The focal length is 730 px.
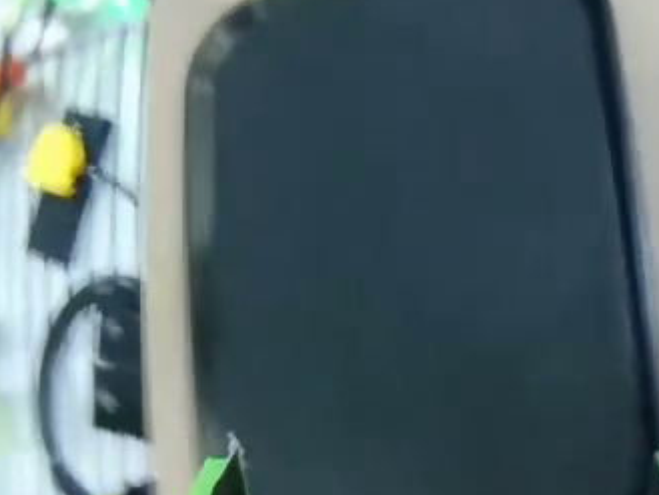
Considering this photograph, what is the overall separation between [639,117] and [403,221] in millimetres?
139

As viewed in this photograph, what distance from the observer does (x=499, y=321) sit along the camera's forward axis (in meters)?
0.365

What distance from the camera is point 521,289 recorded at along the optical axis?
0.362 metres

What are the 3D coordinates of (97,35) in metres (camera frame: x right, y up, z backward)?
(-0.246, 0.219, -0.712)

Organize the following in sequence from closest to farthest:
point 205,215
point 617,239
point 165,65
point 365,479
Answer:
point 617,239 < point 365,479 < point 205,215 < point 165,65

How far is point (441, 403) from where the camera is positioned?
0.372m

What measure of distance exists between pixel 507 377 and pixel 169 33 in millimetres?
323

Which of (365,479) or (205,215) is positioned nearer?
(365,479)

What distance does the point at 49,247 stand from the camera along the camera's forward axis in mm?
689

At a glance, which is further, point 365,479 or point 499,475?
point 365,479

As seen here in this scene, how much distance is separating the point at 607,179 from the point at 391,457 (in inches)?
7.36

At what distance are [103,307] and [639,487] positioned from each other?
492 millimetres

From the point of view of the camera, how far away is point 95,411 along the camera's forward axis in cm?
63.8

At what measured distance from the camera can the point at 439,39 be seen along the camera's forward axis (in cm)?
39.9

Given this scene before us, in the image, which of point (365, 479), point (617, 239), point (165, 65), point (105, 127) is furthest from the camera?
point (105, 127)

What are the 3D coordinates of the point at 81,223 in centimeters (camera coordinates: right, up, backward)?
(-24.6, 2.4, -68.9)

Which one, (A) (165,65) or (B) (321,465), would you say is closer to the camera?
(B) (321,465)

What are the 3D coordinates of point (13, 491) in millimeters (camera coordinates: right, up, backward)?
(-343, -252, -694)

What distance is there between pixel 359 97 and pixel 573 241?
149mm

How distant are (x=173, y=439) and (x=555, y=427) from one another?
235 millimetres

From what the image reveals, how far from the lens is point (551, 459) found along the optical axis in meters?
0.343

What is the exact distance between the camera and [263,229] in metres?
0.430

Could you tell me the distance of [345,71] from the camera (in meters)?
0.421
